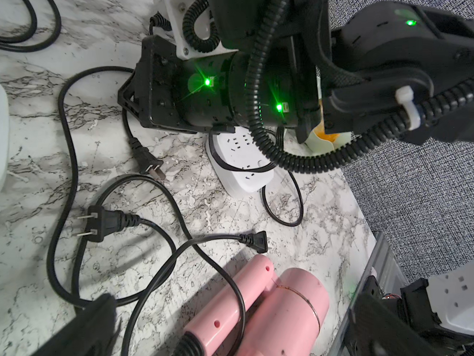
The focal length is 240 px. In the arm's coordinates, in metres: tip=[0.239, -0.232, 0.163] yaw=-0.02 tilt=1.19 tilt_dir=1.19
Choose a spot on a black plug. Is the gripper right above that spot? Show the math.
Black plug: pixel (106, 222)
Where the gripper would land: (103, 321)
Gap right in the image ~ -0.021 m
Gap up in the image ~ 0.065 m
Image right, in the arm's axes = (cos(yaw), sin(yaw)) = (cos(-0.02), sin(-0.02)) = (1.000, -0.020)
Image up, in the arm's axes = (-sin(yaw), cos(yaw)) = (0.020, 1.000)
Move = gap right * image right + gap up * image up = -0.021 * (1.000, -0.020) + 0.065 * (0.020, 1.000) = (-0.020, 0.065) m
Goal = tip + move = (0.239, -0.232) + (-0.020, 0.065) = (0.219, -0.167) m
Length of the move = sqrt((-0.020)**2 + 0.065**2) = 0.068 m
Lined up (within 0.02 m)? 0.068 >= 0.02, so no
